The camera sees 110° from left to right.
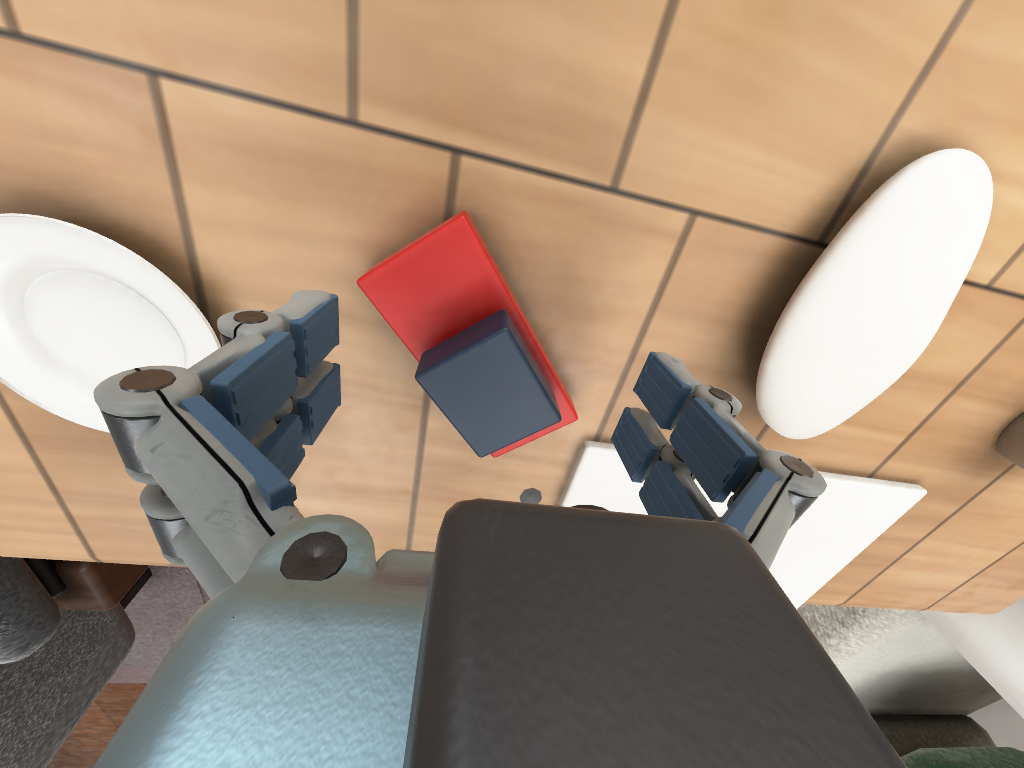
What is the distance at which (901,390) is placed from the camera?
0.824ft

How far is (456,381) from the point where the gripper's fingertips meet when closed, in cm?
2.6

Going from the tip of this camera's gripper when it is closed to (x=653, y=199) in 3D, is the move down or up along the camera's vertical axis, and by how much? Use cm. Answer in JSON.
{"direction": "up", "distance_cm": 8.8}

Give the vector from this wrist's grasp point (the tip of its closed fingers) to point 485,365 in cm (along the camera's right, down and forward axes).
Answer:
(-0.5, -0.6, 1.6)

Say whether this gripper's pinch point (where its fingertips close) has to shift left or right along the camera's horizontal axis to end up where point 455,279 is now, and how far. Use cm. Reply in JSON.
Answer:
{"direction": "left", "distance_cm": 1.9}

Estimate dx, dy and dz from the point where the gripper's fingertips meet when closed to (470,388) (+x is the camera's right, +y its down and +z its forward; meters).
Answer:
(-0.012, 0.005, 0.021)

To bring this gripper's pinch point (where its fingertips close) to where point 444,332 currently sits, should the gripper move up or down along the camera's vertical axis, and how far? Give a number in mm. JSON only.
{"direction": "up", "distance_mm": 23}

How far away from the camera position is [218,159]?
0.519 feet

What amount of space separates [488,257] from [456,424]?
8.2cm

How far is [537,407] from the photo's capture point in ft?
0.59

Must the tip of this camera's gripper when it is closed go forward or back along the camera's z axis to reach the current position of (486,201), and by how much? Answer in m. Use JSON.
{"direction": "forward", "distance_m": 0.024}

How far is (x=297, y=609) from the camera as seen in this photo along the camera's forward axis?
0.04 m

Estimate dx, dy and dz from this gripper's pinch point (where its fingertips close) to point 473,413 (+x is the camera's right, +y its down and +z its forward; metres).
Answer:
(-0.012, 0.018, 0.029)

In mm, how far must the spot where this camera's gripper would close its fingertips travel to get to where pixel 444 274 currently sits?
57

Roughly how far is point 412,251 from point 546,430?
0.408ft

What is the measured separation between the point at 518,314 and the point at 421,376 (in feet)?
0.19

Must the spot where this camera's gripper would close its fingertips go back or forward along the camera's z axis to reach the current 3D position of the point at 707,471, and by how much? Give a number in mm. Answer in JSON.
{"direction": "back", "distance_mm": 41}

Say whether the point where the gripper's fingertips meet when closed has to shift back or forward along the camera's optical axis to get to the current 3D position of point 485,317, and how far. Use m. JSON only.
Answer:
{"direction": "forward", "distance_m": 0.031}

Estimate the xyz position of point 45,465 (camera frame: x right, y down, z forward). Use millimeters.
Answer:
(-305, 53, 236)

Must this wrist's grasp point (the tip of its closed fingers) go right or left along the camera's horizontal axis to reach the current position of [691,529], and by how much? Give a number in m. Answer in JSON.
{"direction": "right", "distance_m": 0.025}
